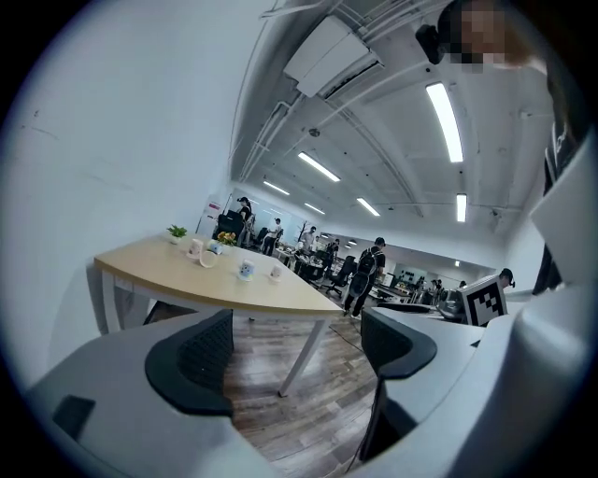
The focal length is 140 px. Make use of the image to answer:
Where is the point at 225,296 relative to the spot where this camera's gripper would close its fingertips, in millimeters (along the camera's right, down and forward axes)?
(-248, 132, 303)

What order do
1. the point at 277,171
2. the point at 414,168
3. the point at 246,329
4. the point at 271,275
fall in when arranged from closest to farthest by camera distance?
the point at 271,275, the point at 246,329, the point at 414,168, the point at 277,171

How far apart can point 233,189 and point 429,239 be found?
24.362ft

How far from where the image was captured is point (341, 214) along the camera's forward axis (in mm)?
5619

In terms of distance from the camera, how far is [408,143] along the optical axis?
80.11 inches

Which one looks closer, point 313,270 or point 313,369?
point 313,369

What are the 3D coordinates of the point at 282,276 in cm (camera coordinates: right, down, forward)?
(-11.0, 25.0, 93.3)

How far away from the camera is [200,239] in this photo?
1013 mm

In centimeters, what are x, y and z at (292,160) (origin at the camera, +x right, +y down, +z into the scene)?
(-20.2, -273.9, 442.9)

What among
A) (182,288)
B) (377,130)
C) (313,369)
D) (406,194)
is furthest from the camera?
(406,194)

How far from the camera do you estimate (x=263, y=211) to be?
209.80 inches

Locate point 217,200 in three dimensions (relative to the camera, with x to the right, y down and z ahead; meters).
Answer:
(-1.517, -0.743, 2.357)

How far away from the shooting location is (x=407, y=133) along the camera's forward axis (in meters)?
1.85

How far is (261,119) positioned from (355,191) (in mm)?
4026

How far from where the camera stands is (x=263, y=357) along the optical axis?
0.99 meters

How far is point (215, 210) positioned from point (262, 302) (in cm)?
248.3

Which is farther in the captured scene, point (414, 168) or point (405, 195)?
point (405, 195)

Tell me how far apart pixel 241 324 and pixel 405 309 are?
158.7 centimetres

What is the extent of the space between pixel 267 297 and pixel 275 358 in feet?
3.15

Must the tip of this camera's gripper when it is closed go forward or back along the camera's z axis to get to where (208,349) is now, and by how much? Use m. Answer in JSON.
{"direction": "back", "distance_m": 0.056}

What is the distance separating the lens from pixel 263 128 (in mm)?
2256

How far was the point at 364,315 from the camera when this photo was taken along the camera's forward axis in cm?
8.1

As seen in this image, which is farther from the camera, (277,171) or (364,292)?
(277,171)

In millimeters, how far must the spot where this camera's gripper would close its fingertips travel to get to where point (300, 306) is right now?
498

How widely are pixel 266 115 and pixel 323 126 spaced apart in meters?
1.30

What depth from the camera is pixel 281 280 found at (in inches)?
32.90

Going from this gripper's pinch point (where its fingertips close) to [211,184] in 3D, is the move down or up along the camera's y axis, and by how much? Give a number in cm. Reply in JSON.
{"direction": "up", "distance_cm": 98.8}
